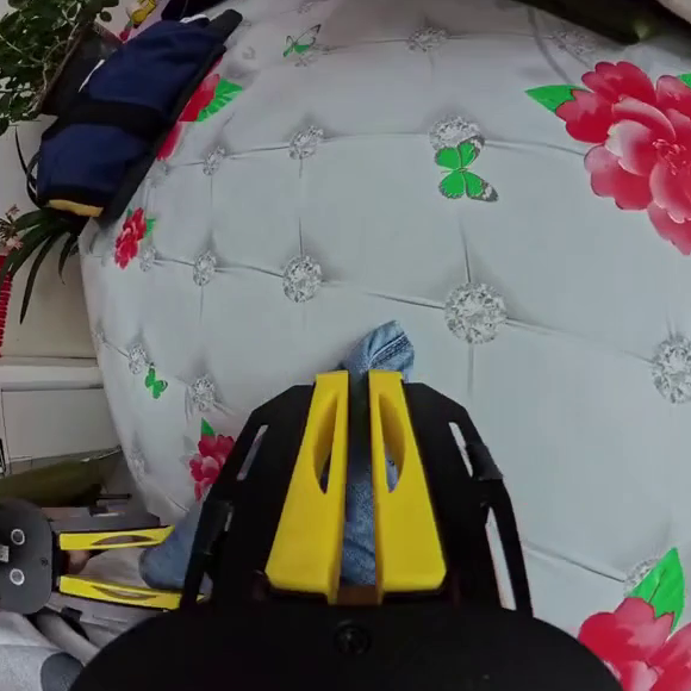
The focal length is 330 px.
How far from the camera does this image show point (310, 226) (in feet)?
0.787

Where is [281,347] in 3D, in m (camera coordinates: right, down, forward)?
(-0.046, 0.001, 0.241)

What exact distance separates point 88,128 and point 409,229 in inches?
17.97

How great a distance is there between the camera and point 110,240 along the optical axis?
0.414 metres

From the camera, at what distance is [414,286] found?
199mm

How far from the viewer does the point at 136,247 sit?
36.7 centimetres

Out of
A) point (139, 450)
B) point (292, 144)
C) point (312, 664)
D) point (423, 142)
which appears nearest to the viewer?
point (312, 664)

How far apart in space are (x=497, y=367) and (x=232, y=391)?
19.8 centimetres

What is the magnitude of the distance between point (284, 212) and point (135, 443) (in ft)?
0.995

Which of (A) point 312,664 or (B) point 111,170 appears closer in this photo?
(A) point 312,664

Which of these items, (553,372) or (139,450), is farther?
(139,450)

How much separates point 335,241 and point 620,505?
0.239 meters

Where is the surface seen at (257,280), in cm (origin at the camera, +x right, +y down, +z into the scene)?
(-6.9, -5.2, 25.9)

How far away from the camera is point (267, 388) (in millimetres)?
244

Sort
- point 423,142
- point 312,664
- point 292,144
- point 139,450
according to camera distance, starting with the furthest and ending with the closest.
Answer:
point 139,450, point 292,144, point 423,142, point 312,664

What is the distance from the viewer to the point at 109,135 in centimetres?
32.1

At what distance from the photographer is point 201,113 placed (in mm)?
337

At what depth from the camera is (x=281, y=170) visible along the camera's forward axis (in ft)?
0.855

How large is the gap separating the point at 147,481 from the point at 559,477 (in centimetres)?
38.8

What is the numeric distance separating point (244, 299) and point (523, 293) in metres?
0.203

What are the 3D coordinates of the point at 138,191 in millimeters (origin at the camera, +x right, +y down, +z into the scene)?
(-281, -219, 386)

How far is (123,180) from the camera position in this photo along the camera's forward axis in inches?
14.20
